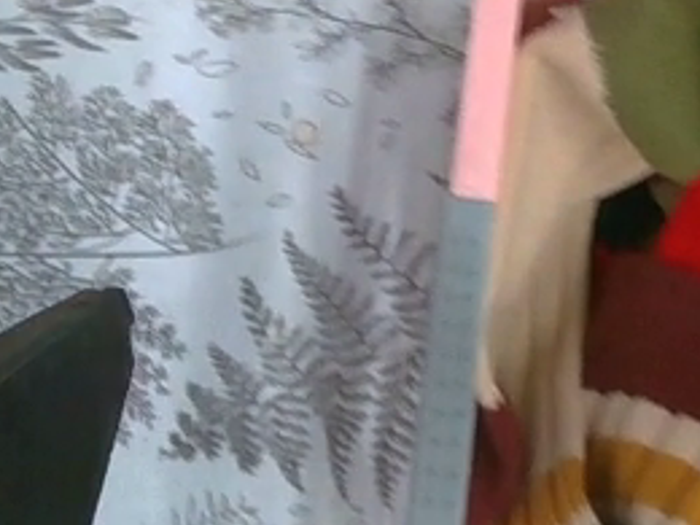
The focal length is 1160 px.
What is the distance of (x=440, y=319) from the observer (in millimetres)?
258

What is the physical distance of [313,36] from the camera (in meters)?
0.347

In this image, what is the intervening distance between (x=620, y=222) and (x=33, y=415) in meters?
0.242

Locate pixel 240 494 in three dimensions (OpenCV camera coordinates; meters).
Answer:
(-0.029, 0.063, 0.331)

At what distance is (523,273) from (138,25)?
135 mm

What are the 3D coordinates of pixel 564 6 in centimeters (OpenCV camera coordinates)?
(5.5, -6.5, 28.8)

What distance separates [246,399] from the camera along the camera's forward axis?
334mm

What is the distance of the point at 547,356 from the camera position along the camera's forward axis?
314 millimetres

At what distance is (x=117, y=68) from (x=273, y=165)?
5.3 cm

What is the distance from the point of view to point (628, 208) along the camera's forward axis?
1.100 feet

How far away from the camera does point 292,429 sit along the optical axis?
334 mm

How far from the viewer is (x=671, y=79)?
0.262 m

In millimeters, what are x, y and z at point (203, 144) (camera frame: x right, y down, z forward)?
(-42, -35, 340)

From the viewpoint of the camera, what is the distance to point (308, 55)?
0.346m

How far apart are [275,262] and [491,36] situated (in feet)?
0.346

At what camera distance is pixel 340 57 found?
347 mm

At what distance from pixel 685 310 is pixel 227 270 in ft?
0.423
